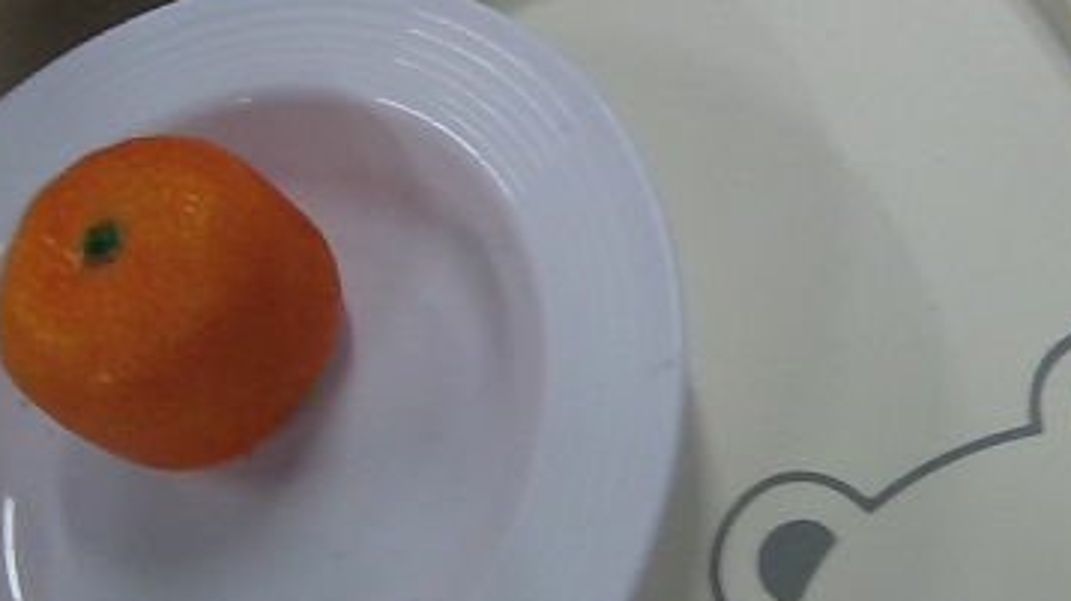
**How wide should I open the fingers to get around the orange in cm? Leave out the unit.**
6.9

